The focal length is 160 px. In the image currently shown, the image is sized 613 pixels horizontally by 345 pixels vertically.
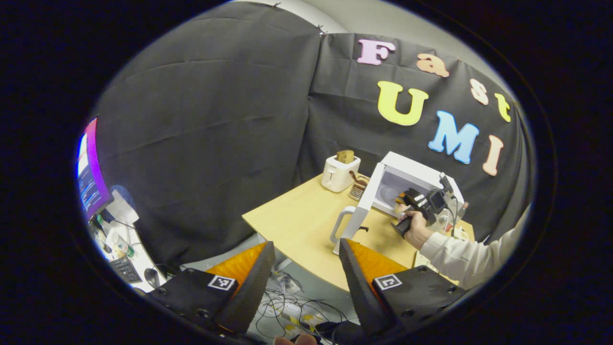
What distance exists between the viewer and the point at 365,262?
0.094 metres

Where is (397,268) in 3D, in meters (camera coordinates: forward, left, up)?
(0.076, -0.067, -0.076)

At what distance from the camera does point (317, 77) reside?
3.325 ft

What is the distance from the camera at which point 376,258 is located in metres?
0.098

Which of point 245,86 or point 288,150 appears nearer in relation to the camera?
point 245,86

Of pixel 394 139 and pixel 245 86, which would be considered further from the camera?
pixel 394 139

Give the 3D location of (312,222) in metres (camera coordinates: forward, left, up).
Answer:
(0.597, -0.025, -0.216)

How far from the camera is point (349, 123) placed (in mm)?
1032

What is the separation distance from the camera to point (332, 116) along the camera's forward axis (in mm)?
1076

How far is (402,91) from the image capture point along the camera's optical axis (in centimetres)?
74.0

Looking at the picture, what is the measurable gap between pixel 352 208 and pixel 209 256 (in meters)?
1.168

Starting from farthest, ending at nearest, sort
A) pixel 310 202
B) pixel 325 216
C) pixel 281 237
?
1. pixel 310 202
2. pixel 325 216
3. pixel 281 237

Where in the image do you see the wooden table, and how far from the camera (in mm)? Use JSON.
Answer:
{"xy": [297, 220], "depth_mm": 593}

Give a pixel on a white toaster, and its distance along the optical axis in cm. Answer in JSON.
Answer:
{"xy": [339, 172], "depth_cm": 75.8}

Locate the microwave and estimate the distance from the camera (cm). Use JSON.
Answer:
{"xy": [407, 179], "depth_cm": 54.2}

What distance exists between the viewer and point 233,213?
0.943m

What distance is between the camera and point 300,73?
0.906m

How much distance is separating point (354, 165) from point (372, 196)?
1.447ft

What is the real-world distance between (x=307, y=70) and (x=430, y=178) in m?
1.171

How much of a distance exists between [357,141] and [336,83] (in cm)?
54.3
